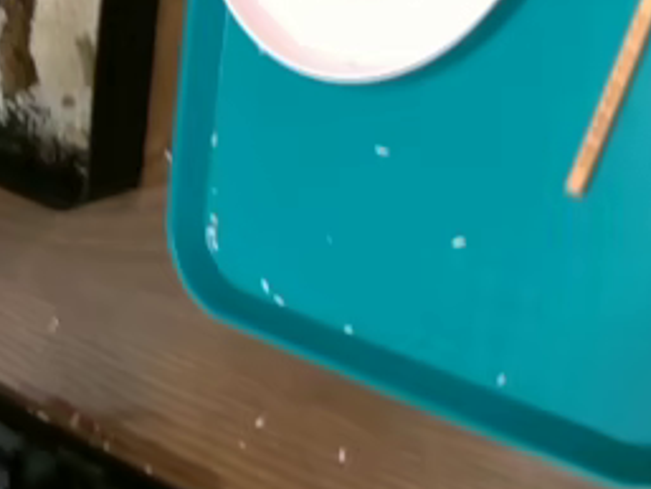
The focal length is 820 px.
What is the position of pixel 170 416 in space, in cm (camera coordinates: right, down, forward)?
(-8.9, 10.0, 49.7)

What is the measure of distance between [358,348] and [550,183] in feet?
0.411

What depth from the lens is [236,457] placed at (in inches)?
18.42

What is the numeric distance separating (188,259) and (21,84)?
173 mm

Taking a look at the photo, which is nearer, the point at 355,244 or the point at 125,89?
the point at 355,244

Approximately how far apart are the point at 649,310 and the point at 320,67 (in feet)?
0.571

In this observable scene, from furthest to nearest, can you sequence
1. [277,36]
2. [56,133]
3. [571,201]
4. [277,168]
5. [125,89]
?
[56,133] > [125,89] > [277,168] > [277,36] > [571,201]

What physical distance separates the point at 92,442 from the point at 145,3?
0.923 feet

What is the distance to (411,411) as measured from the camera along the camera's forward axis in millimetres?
390

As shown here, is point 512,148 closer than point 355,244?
Yes

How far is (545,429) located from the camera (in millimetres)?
337

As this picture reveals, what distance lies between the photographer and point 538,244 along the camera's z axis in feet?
1.093

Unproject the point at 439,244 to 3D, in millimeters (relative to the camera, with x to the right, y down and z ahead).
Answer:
(51, 0, 363)

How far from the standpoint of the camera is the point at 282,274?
423mm

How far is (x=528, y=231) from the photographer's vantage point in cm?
33.5

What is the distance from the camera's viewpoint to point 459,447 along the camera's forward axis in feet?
1.235

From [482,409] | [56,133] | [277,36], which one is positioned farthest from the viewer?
[56,133]

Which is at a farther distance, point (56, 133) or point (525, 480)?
point (56, 133)

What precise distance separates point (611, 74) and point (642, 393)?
123mm

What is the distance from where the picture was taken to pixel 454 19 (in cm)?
32.4

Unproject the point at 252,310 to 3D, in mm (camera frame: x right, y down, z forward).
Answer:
(-37, 33, 432)

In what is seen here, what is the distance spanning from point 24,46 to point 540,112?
1.099ft

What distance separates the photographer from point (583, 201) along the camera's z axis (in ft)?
1.045
